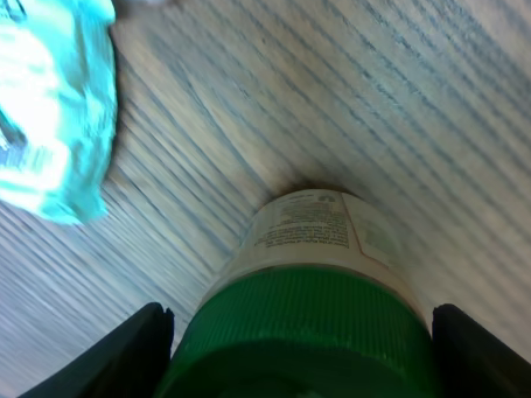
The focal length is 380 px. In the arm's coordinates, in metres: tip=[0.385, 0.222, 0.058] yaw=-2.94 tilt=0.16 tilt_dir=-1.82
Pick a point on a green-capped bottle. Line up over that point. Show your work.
Green-capped bottle: pixel (304, 241)
Spot straight below the gripper: (300, 227)
Gap right in the picture ≈ -0.001 m
Gap up in the picture ≈ 0.021 m (measured in the arm's xy plane; from this camera angle, the point appears below the landing spot)
Picture right, in the arm's axes = (cos(yaw), sin(yaw)) = (cos(-2.94), sin(-2.94)) = (-0.980, -0.200)
Picture up, in the arm's axes = (-sin(yaw), cos(yaw)) = (0.200, -0.980)
Move = gap right * picture right + gap up * picture up = -0.001 * (-0.980, -0.200) + 0.021 * (0.200, -0.980) = (0.005, -0.020) m
New position = tip + move = (0.385, 0.222) + (0.005, -0.020) = (0.390, 0.202) m
Distance to move = sqrt(0.005^2 + (-0.020)^2) = 0.021 m
Lined up before the move (within 0.02 m)? 0.021 >= 0.02, so no
